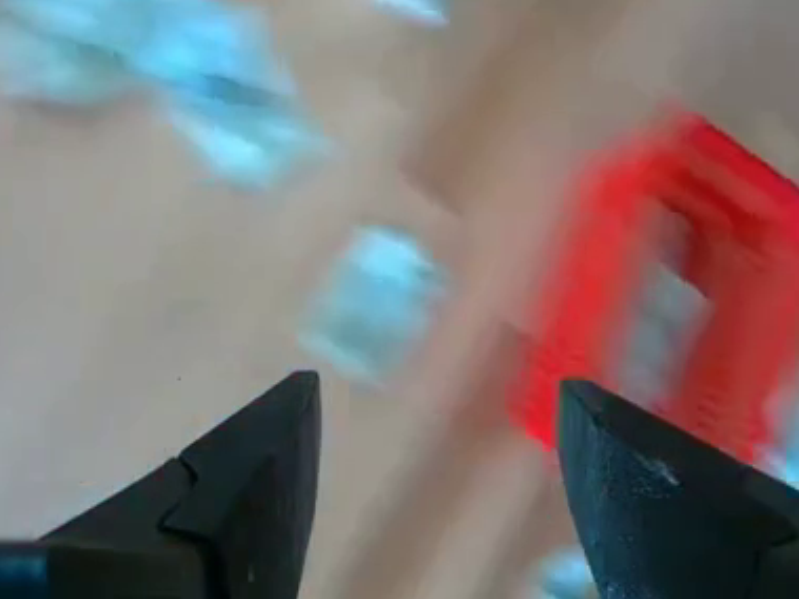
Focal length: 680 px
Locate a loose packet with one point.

(373, 299)

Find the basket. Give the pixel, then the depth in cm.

(688, 288), 34.7 cm

